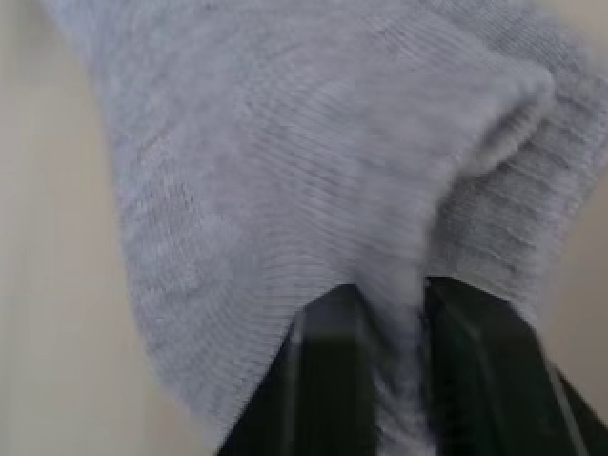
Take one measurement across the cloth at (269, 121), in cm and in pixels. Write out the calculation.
Real span ~ 8.1 cm
Endpoints: (116, 179), (549, 16)
Apparent span = sqrt((549 - 116)**2 + (179 - 16)**2) = 463 px
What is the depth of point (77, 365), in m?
0.149
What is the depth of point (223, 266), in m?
0.117
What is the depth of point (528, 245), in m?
0.111
